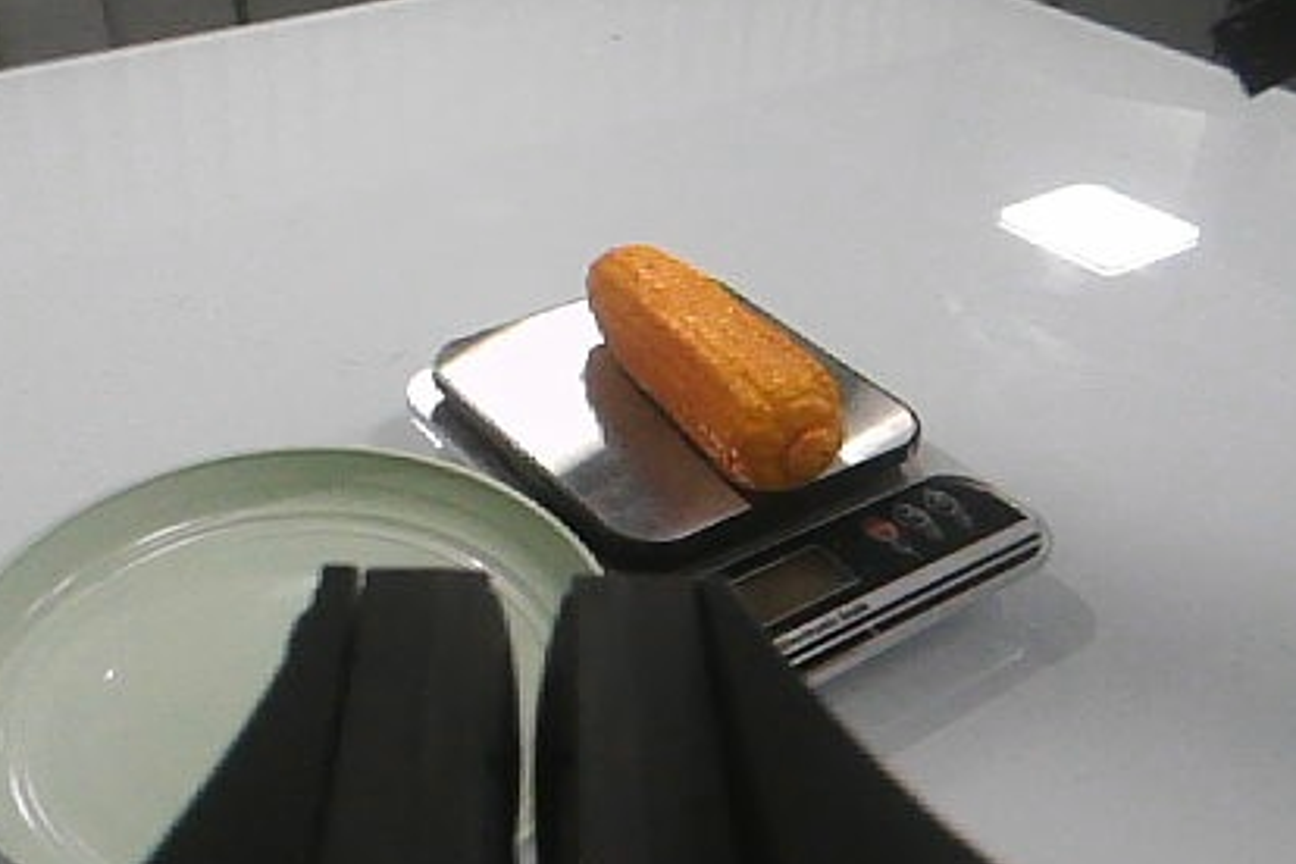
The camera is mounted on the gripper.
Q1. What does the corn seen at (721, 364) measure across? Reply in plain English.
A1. 46 mm wide.

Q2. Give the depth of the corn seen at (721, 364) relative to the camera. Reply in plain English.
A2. Somewhere near 502 mm.

